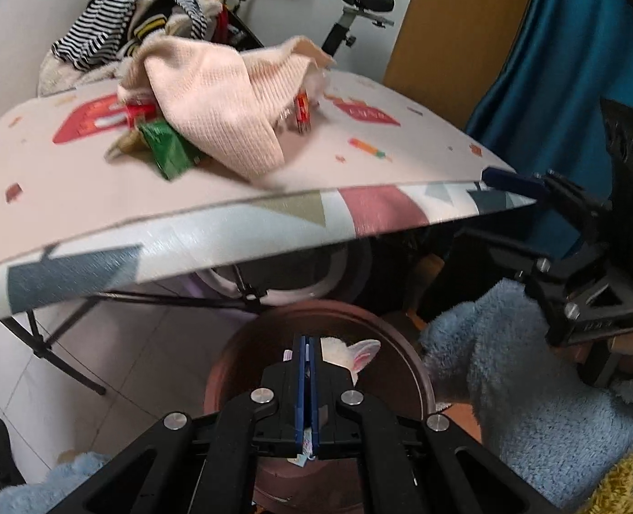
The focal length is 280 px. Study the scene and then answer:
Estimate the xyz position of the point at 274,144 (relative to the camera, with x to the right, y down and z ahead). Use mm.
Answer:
(-30, -81, 187)

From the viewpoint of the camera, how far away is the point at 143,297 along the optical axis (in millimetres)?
291

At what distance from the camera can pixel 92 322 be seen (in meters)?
0.54

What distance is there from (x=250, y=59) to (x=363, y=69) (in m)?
1.21

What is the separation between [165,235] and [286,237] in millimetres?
82

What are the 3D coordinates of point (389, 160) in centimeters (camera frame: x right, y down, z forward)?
(8.2, -10.8, 29.1)

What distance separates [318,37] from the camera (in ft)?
3.47

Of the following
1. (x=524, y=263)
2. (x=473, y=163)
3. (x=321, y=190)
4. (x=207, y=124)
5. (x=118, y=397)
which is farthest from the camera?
(x=118, y=397)

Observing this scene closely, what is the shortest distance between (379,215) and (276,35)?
142.2 centimetres

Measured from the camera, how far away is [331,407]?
0.08 m

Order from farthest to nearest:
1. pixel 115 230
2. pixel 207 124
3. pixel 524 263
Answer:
1. pixel 207 124
2. pixel 115 230
3. pixel 524 263

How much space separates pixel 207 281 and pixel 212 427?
0.45m

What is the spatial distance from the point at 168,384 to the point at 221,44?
3.655ft

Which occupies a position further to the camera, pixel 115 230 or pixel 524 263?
pixel 115 230

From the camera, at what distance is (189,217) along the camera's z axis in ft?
0.57

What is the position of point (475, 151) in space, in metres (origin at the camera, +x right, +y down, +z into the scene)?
(0.293, -0.195, 0.427)

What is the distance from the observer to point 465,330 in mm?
330

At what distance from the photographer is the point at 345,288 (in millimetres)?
563

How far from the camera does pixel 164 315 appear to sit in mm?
613

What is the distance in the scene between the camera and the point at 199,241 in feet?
0.55

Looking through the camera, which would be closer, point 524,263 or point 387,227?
point 524,263

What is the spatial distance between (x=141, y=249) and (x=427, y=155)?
34.4 cm
